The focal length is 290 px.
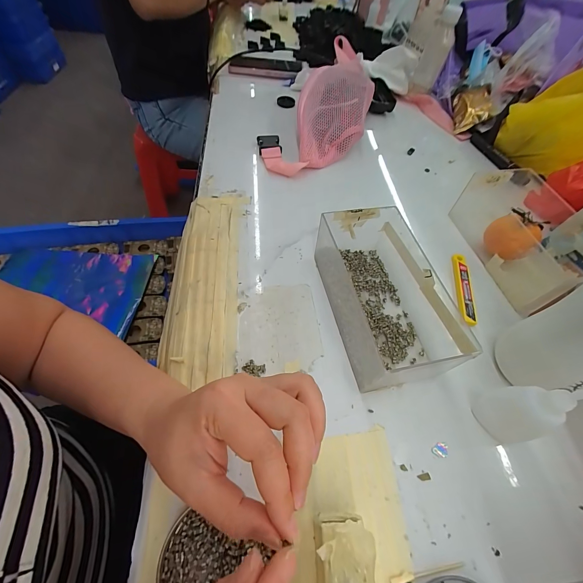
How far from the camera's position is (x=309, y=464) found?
158mm

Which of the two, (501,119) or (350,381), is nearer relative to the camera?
(350,381)

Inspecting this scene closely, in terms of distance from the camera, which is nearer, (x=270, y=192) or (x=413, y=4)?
(x=270, y=192)

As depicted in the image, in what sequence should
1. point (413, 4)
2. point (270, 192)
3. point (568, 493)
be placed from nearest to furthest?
1. point (568, 493)
2. point (270, 192)
3. point (413, 4)

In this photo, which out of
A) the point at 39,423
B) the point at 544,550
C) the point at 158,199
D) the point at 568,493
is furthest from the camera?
the point at 158,199

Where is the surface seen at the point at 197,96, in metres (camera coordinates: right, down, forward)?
(-0.268, -0.555, 0.829)

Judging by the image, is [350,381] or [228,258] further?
[228,258]

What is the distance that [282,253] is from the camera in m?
0.369

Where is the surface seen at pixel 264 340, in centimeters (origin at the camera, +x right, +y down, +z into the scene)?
(-2.8, 5.1, 30.1)

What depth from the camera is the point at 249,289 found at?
0.334 metres

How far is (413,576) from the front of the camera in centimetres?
21.0

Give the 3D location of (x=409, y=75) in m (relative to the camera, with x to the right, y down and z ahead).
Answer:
(0.257, -0.471, 0.634)

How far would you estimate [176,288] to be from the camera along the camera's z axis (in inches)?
12.98

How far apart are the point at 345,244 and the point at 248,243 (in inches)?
4.79

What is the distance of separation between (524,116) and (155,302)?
0.761 meters

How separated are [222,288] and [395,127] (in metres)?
0.525

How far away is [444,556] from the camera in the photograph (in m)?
0.219

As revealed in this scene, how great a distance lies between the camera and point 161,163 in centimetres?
122.0

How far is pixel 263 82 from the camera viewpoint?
646 millimetres

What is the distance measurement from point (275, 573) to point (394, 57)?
842 millimetres

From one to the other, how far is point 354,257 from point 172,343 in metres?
0.230

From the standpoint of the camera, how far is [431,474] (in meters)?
0.247

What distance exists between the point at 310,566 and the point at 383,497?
0.074 meters
